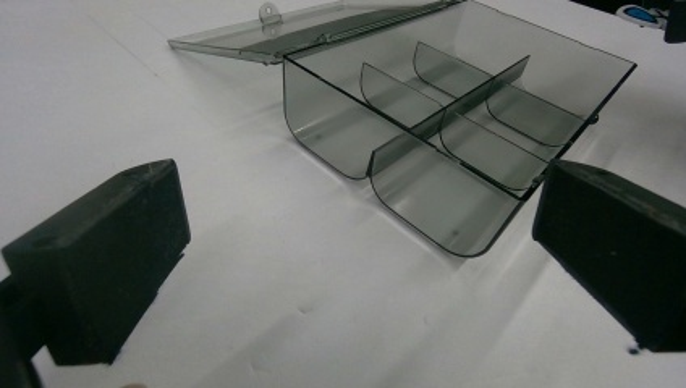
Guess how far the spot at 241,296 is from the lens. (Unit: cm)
12.9 centimeters
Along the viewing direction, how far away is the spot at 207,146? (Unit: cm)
18.3 centimeters
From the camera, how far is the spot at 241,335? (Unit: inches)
4.7 inches
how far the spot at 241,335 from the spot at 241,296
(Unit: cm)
1.5 centimeters
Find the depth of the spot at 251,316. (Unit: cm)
12.5 centimeters
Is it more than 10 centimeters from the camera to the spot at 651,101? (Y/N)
Y
